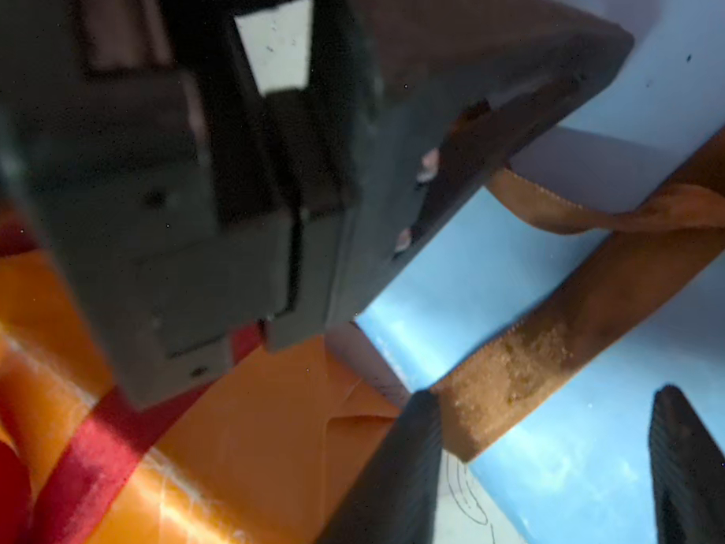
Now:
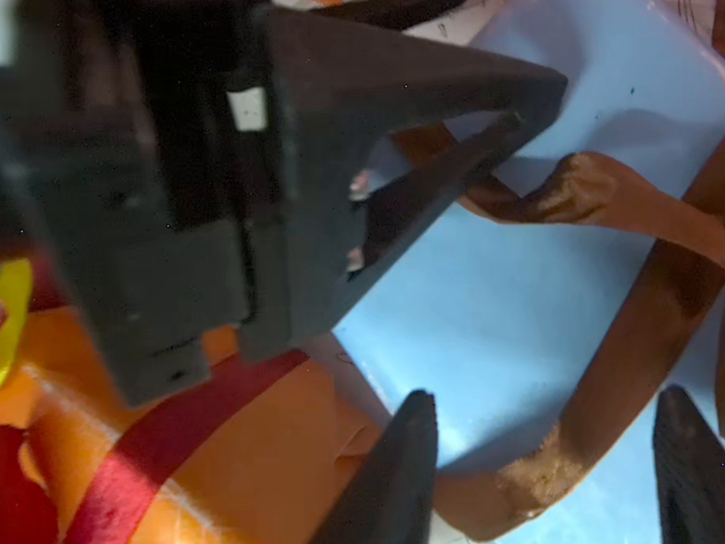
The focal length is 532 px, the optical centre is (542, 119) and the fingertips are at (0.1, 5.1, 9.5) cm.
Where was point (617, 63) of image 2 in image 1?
[679, 25]
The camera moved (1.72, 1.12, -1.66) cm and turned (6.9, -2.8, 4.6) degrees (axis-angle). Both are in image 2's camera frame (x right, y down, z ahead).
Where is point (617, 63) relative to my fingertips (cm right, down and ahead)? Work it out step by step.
Match in image 1: (679, 25)
Lens distortion: small
With the camera's turn undone = (679, 25) rotated by (-6.9, 2.8, -4.6) degrees = (699, 77)
Shift in x = 699 − 617 = 82 px
Pixels from centre = 699 − 542 = 157 px
Depth = (focal length × move right − pixels from centre × move ahead) / shift = (532 × 1.72 − 157 × (-1.66)) / 82 = (915.04 − (-260.62)) / 82 = 1175.66 / 82 = 14.3 cm
Right of the camera = (x − centre x) × depth / focal length = (617 − 542) × 14.3 / 532 = 2.0 cm
Down from the camera = (y − centre y) × depth / focal length = (63 − 119) × 14.3 / 532 = -1.5 cm
From the fingertips = (right, down, depth) − fingertips = (2.0, -1.5, 14.3) − (0.1, 5.1, 9.5) = (1.9, -6.6, 4.8) cm
Between the fingers? no
